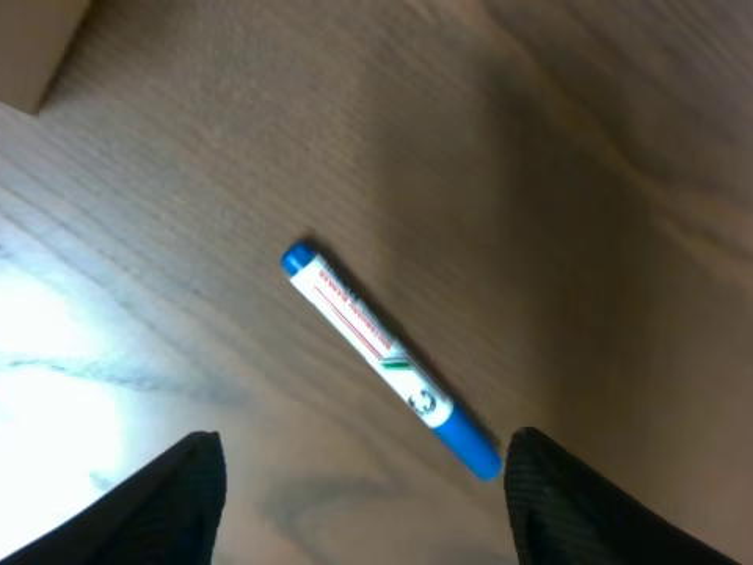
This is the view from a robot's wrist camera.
How far does the blue-capped marker at pixel column 325, row 291 lie from the point of view of this shot? A rough figure will do. Answer in a sentence.
Answer:
The depth of the blue-capped marker at pixel column 325, row 291 is 21 centimetres.
am I lined up on the blue-capped marker at pixel column 325, row 291 to within 1 centimetre
(Y/N)
Answer:
N
